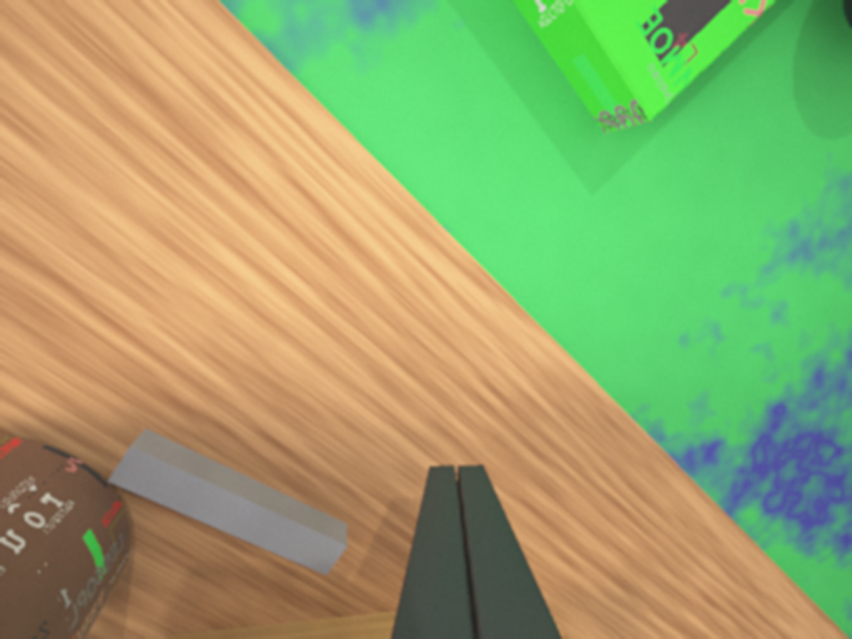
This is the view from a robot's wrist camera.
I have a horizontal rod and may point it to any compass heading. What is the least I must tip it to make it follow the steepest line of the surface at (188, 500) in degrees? 0°
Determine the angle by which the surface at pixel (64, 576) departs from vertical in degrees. 0°
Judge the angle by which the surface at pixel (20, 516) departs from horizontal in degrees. 90°
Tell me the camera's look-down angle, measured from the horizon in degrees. 73°
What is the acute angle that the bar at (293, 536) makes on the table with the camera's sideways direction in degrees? 35°
